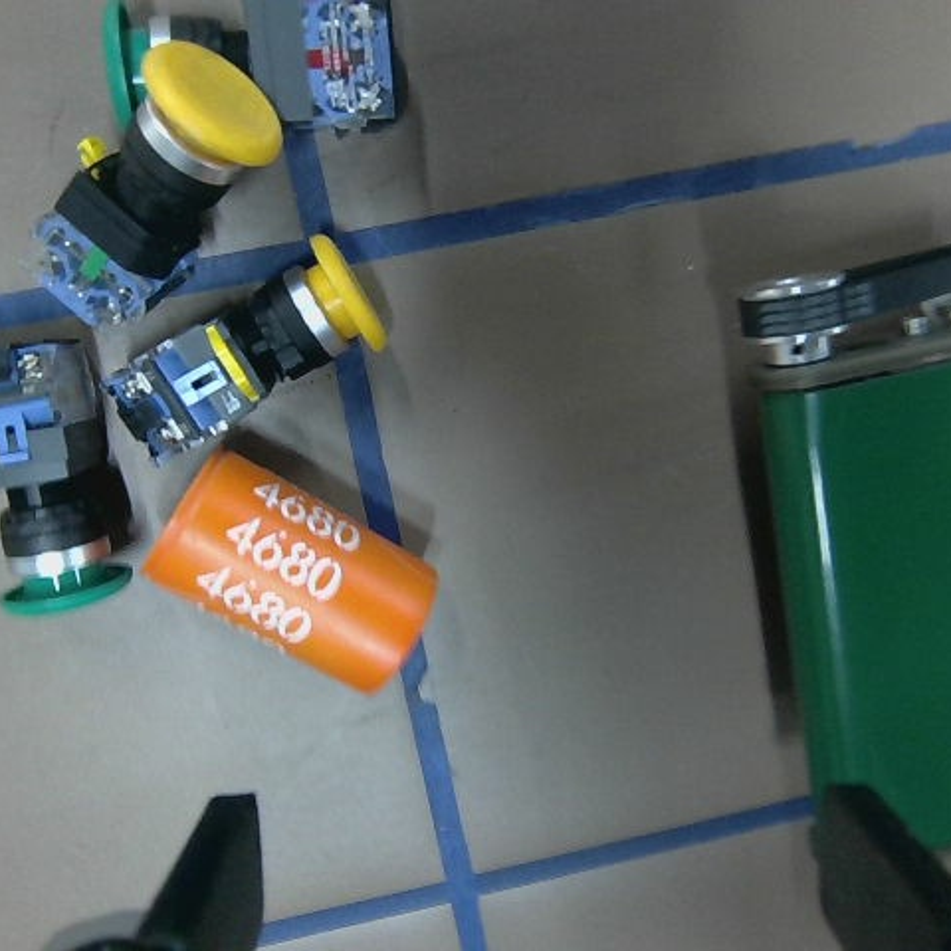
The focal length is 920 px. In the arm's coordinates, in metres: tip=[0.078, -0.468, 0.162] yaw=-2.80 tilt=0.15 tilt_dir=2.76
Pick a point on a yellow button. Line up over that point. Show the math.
Yellow button: at (207, 100)
Spot straight below the gripper: (446, 548)
Offset right in the image ≈ -0.061 m
Offset up in the image ≈ 0.135 m
Image right, in the arm's axes = (cos(yaw), sin(yaw)) = (cos(-2.80), sin(-2.80)) = (-0.942, -0.335)
Image up, in the arm's axes = (-sin(yaw), cos(yaw)) = (0.335, -0.942)
Move = offset right · image right + offset up · image up = -0.061 · (-0.942, -0.335) + 0.135 · (0.335, -0.942) = (0.103, -0.107) m
Goal = tip + move = (0.078, -0.468) + (0.103, -0.107) = (0.181, -0.575) m
Distance to move = √(0.103² + (-0.107)²) = 0.149 m
Lined up already (within 0.02 m)? 0.149 ≥ 0.02, so no
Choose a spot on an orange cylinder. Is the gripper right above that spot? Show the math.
Orange cylinder: at (250, 549)
Spot straight below the gripper: (446, 548)
Offset right in the image ≈ -0.060 m
Offset up in the image ≈ 0.016 m
Image right, in the arm's axes = (cos(yaw), sin(yaw)) = (cos(-2.80), sin(-2.80)) = (-0.942, -0.335)
Image up, in the arm's axes = (-sin(yaw), cos(yaw)) = (0.335, -0.942)
Move = offset right · image right + offset up · image up = -0.060 · (-0.942, -0.335) + 0.016 · (0.335, -0.942) = (0.062, 0.005) m
Goal = tip + move = (0.078, -0.468) + (0.062, 0.005) = (0.140, -0.463) m
Distance to move = √(0.062² + 0.005²) = 0.062 m
Lined up (within 0.02 m)? 0.062 ≥ 0.02, so no
